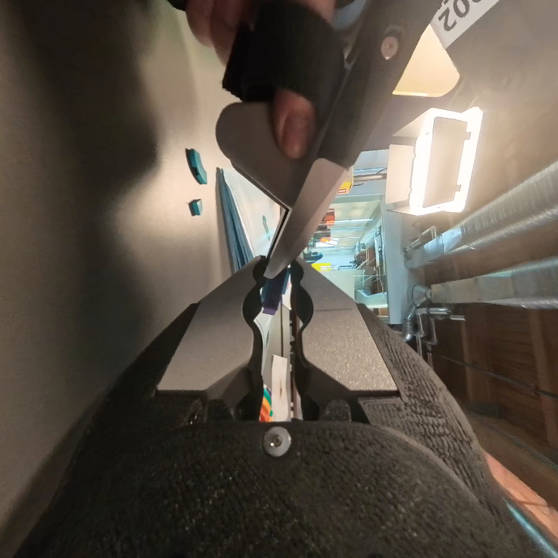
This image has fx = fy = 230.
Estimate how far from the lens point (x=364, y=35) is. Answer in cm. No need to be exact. 8 cm
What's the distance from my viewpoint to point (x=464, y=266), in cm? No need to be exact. 378 cm
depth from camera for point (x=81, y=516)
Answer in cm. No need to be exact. 4 cm
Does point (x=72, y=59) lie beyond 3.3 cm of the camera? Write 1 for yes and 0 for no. 1
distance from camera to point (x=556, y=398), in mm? 2306 mm
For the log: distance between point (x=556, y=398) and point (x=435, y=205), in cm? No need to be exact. 326 cm
